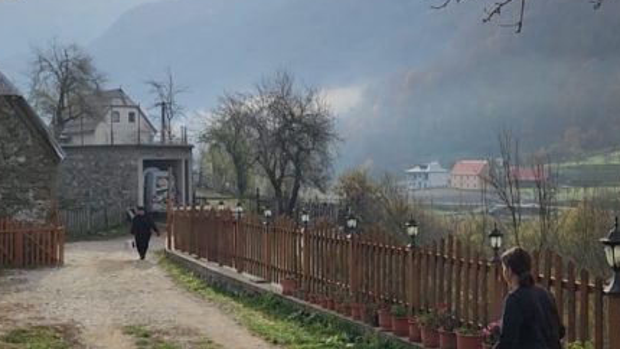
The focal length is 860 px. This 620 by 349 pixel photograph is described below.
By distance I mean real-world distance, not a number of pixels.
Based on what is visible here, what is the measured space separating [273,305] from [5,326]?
12.5 ft

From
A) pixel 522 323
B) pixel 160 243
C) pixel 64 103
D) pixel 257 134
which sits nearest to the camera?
pixel 522 323

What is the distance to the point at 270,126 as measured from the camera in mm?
45214

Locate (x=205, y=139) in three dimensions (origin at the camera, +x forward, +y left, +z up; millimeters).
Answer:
(49612, 6047, 2045)

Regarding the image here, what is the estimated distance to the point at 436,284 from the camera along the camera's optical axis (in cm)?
897

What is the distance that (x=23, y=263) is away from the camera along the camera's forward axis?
74.2 feet

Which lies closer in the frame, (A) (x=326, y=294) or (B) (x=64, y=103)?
(A) (x=326, y=294)

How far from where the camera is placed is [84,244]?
31.6 meters

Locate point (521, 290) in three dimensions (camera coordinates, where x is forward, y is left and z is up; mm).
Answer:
(5022, -1238, -680)

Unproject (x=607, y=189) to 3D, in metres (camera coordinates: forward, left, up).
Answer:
(25.76, -8.96, -0.45)

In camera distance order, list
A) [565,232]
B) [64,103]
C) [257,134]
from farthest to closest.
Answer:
1. [64,103]
2. [257,134]
3. [565,232]

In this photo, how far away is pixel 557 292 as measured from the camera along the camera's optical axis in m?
7.10

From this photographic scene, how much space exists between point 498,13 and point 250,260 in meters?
11.7

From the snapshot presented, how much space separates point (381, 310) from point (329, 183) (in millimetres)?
34549

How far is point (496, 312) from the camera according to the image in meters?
7.84

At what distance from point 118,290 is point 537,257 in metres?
10.3

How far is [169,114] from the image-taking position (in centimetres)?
6509

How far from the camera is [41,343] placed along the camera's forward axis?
32.4ft

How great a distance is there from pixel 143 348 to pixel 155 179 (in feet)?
131

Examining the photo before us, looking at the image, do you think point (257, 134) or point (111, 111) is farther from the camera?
point (111, 111)

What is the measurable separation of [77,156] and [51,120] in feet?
70.5

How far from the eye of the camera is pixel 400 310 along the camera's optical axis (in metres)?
9.38

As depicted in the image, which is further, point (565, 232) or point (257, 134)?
point (257, 134)
